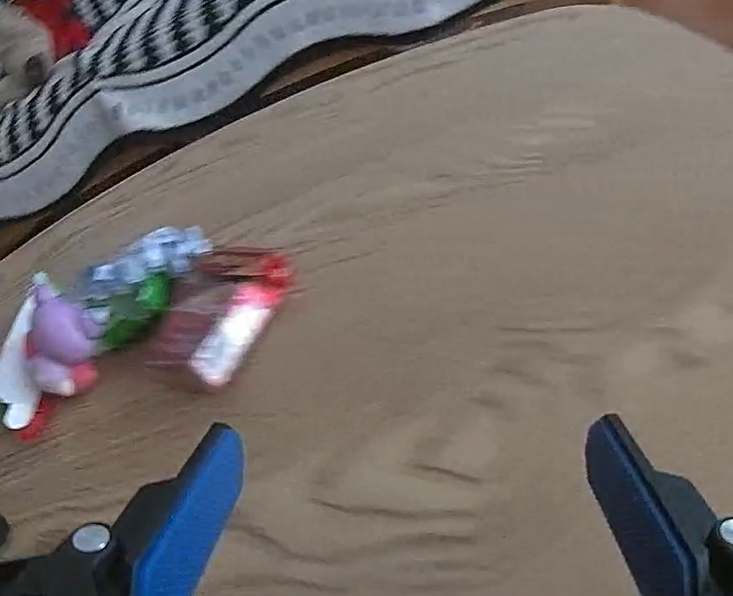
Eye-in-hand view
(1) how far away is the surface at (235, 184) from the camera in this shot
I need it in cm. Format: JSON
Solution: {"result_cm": 41.8}
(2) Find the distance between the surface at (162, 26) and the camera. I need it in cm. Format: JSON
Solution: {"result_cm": 84.9}
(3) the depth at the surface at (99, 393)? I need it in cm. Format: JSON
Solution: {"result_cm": 32.6}
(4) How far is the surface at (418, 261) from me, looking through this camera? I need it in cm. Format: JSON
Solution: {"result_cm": 29.8}
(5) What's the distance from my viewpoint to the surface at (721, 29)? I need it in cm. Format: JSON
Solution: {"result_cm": 107.4}
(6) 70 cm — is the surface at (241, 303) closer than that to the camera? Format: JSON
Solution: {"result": true}
